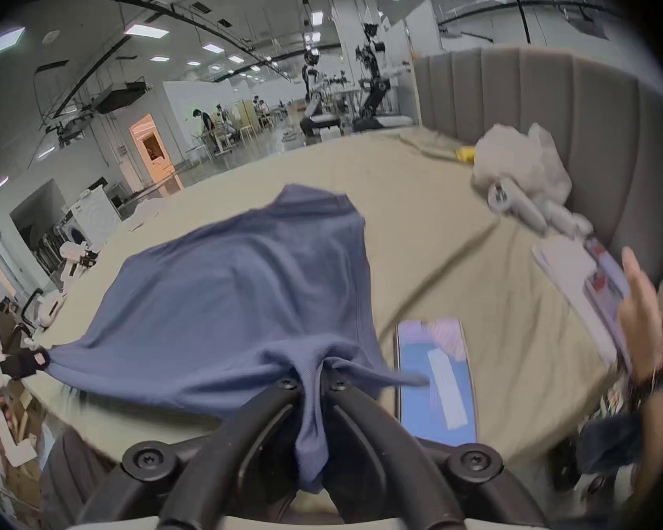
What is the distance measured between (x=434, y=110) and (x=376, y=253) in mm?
846

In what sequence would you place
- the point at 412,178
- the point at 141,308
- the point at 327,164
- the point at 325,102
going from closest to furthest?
the point at 141,308 < the point at 412,178 < the point at 327,164 < the point at 325,102

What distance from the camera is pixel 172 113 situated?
4.57 m

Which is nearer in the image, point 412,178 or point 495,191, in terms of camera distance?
point 495,191

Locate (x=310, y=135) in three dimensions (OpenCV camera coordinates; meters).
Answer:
(-0.347, -2.353, 3.647)

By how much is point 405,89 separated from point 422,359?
4.12 m

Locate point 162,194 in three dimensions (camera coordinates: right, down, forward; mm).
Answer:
(-3631, -1581, 3831)

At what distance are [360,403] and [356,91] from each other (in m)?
4.20

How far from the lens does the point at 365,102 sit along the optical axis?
2.21 meters

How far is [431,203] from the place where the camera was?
0.40 metres

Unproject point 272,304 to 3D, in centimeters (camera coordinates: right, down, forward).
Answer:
(-6.8, 4.6, 25.2)

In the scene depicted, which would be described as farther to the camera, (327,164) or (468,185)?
(327,164)

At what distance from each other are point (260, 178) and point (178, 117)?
717.9cm

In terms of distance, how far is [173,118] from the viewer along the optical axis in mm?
4671

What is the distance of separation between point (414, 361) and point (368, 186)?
0.40m

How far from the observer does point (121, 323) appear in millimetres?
271

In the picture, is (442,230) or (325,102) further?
(325,102)

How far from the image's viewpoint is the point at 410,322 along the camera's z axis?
0.23m

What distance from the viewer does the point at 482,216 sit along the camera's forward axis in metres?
0.34

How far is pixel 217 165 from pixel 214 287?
484.5 centimetres

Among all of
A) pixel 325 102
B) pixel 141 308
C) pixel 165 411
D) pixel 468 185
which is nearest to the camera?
pixel 165 411

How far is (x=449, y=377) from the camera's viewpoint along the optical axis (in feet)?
0.58

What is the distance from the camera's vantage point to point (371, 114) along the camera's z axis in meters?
2.24
